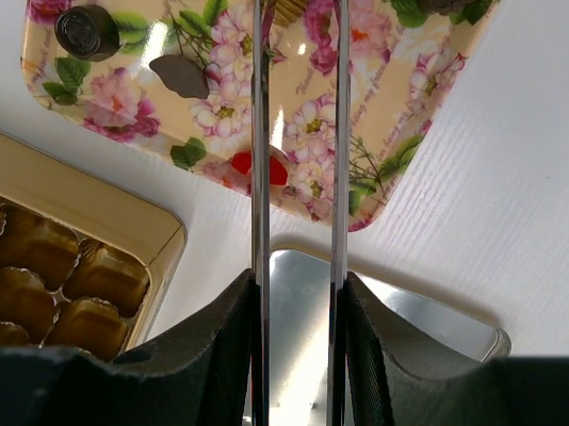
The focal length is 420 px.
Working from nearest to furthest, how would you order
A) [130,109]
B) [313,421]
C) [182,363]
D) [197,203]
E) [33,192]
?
1. [182,363]
2. [33,192]
3. [130,109]
4. [197,203]
5. [313,421]

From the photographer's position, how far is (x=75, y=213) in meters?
0.223

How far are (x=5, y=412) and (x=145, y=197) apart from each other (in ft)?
0.806

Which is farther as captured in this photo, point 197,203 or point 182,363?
point 197,203

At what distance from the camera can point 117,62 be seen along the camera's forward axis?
23.5 centimetres

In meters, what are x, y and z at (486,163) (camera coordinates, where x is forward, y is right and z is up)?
(0.238, 0.118, 0.029)

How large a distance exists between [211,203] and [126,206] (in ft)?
0.163

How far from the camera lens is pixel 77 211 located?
225mm

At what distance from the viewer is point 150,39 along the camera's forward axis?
228mm

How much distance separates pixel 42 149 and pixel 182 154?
0.091m

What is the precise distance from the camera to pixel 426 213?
0.253 meters

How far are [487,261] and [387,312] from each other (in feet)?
0.622

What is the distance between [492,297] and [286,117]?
181 millimetres

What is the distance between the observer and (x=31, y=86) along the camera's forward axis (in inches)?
9.06

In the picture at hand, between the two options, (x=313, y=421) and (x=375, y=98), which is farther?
(x=313, y=421)

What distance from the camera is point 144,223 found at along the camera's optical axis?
9.61 inches

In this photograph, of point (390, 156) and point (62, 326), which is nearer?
point (390, 156)

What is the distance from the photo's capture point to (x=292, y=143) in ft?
0.795

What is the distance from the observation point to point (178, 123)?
9.63 inches

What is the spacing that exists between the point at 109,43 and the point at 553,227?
10.91 inches

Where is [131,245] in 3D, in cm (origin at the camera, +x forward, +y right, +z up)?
(22.2, -8.0, -1.7)

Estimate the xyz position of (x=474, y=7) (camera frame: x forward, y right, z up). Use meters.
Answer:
(0.203, 0.094, 0.101)

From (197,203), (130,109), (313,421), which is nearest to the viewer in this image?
(130,109)
